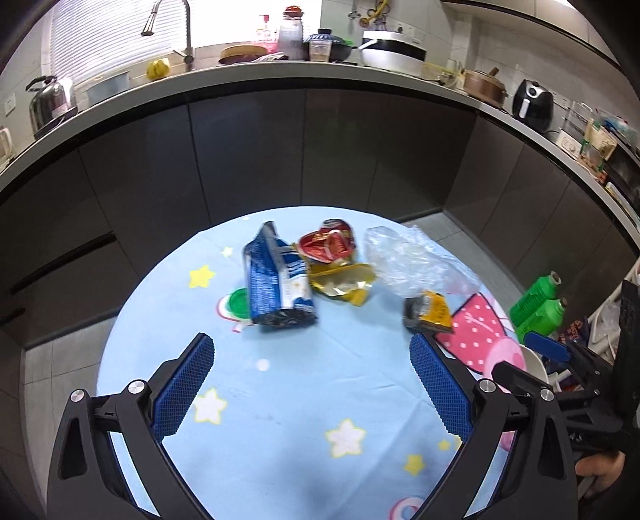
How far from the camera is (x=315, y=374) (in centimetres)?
23.3

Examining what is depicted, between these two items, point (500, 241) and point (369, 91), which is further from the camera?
point (500, 241)

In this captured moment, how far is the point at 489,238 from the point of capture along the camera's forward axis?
1.171 m

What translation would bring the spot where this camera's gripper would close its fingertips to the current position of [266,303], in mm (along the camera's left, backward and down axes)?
(47, -112, 0)

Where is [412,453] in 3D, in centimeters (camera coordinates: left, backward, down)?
(-9.7, -17.7, 18.0)

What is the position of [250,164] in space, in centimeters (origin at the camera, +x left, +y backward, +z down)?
(19.5, -69.2, -32.2)

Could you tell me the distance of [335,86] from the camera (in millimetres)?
608

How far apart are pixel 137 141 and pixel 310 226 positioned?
539 mm

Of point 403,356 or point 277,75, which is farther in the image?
point 277,75

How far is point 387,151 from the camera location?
35.13 inches

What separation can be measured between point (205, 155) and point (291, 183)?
0.319 m

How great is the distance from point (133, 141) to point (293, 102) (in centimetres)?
46.3

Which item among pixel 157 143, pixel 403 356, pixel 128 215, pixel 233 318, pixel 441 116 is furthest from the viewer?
pixel 441 116

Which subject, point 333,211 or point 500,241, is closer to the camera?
point 333,211

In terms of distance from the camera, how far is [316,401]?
215 mm

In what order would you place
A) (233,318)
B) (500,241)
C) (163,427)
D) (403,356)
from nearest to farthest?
(163,427), (403,356), (233,318), (500,241)

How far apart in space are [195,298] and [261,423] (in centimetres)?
17.0

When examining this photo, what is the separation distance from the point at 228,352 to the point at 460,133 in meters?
1.401

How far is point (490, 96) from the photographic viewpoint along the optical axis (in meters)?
0.851

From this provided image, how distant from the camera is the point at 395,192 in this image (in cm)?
111.1

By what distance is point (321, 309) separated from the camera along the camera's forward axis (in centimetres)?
28.4

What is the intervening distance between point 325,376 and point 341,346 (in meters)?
0.039

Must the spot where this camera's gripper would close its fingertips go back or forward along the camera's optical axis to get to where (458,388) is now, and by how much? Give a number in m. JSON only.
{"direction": "back", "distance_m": 0.065}

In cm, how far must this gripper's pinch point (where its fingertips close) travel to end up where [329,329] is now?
14.3

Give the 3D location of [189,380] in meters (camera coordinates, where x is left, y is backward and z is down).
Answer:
(0.050, -0.082, 0.045)

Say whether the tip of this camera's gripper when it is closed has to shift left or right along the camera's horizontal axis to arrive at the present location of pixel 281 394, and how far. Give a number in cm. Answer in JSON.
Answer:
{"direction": "left", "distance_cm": 3.2}

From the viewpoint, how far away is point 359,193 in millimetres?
1007
